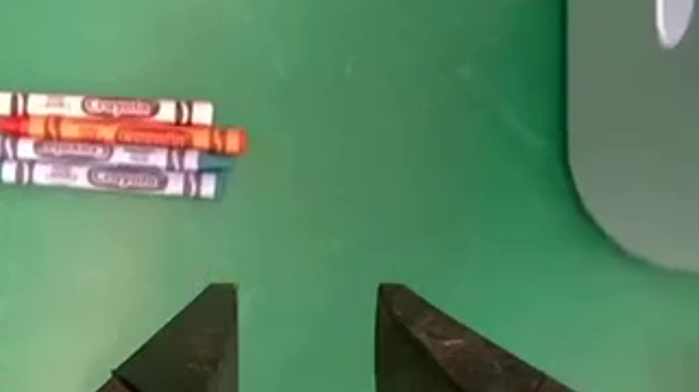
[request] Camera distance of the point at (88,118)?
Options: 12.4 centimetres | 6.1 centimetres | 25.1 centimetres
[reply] 25.1 centimetres
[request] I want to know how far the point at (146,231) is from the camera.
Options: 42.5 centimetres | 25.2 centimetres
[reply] 25.2 centimetres
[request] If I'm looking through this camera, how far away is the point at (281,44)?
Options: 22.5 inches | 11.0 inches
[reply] 11.0 inches
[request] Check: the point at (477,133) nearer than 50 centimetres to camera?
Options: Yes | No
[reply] Yes
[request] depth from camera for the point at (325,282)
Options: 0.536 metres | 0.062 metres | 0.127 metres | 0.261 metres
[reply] 0.261 metres
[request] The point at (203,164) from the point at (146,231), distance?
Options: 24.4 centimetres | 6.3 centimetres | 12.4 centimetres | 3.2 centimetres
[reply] 3.2 centimetres
